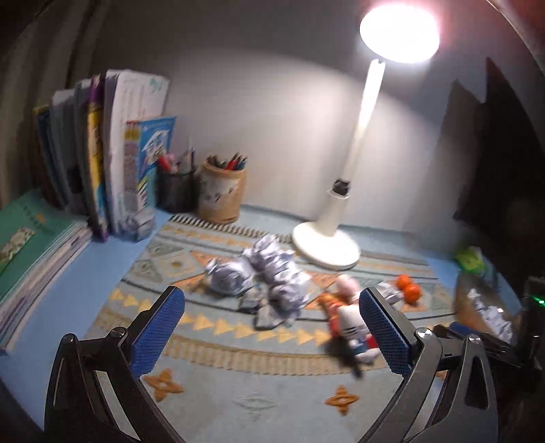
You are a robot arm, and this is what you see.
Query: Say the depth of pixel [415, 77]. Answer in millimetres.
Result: around 333 millimetres
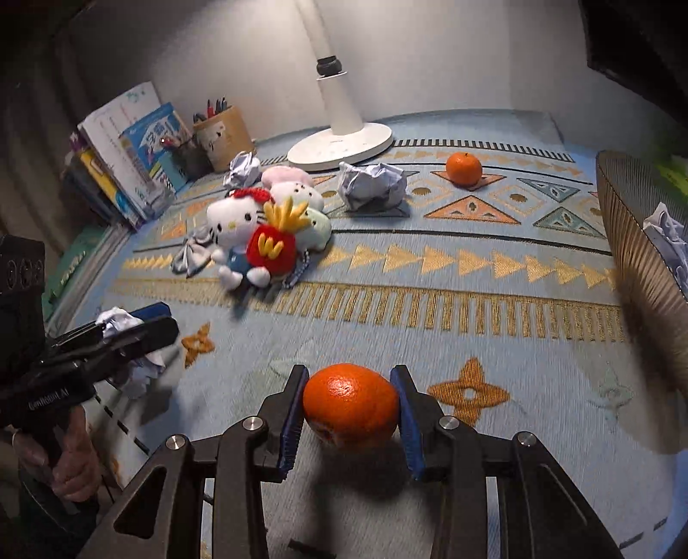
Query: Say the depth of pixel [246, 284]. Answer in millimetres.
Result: around 220 millimetres
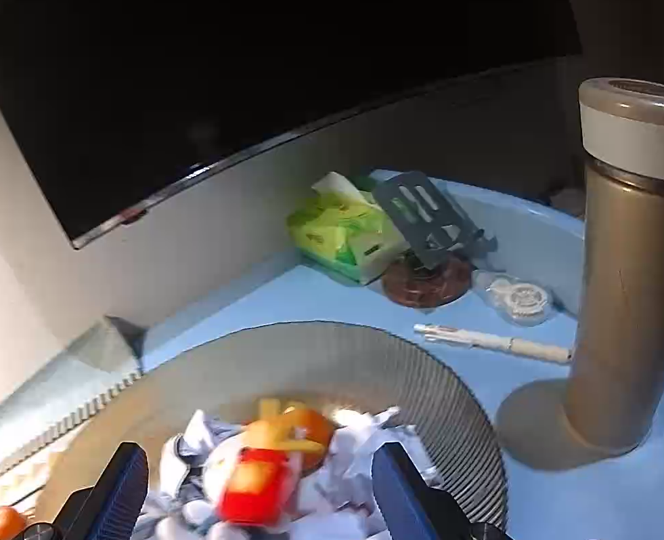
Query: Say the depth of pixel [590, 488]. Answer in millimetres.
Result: around 197 millimetres
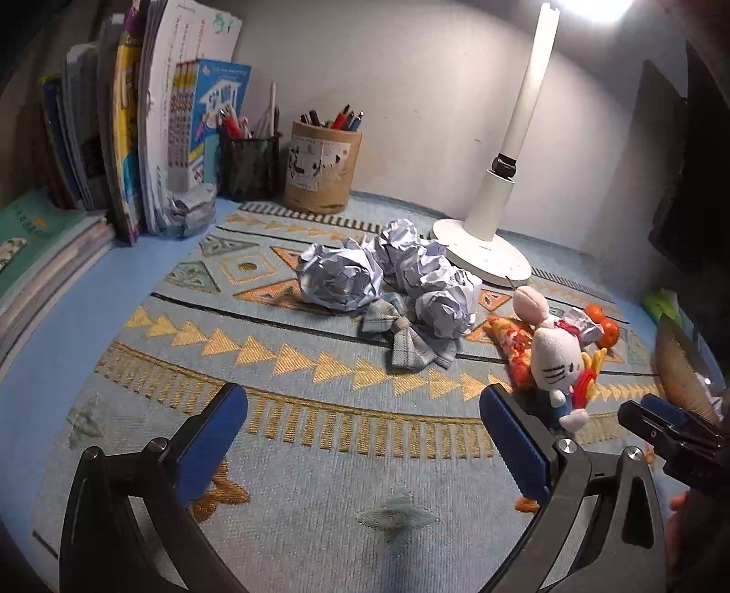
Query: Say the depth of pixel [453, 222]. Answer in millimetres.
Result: around 412 millimetres
